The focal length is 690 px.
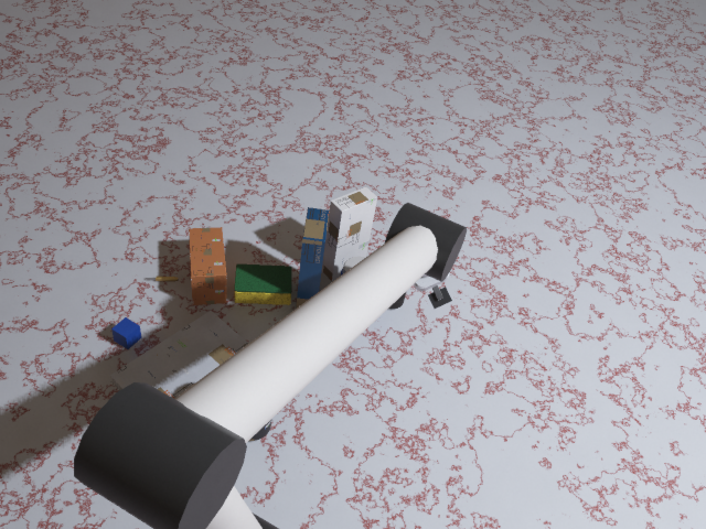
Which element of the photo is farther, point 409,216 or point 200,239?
point 200,239

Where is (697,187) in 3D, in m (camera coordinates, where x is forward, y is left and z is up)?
(1.755, -0.879, 0.195)

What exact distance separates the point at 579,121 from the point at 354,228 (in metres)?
0.940

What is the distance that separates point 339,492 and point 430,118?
3.597 ft

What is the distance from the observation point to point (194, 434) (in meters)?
0.458

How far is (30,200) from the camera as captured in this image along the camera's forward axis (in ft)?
4.672

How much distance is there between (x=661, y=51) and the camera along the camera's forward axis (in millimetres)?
2300

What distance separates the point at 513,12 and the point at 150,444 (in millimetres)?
2269

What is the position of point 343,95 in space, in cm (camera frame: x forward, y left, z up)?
(186.0, 2.5, 45.8)

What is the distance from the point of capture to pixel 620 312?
140.4 cm

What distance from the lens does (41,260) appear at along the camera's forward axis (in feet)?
4.300

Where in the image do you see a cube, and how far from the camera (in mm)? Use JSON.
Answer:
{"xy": [126, 333], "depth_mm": 1174}

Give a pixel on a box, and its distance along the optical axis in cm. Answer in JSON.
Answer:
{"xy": [312, 254], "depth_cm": 119.2}

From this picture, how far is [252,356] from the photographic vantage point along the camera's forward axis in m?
0.562

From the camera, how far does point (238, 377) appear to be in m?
0.535

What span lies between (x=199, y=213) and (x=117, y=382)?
457 mm

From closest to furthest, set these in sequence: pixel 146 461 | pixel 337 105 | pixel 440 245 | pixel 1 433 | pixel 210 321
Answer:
1. pixel 146 461
2. pixel 440 245
3. pixel 1 433
4. pixel 210 321
5. pixel 337 105

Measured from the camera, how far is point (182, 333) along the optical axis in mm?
1207

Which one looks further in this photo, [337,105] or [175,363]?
[337,105]
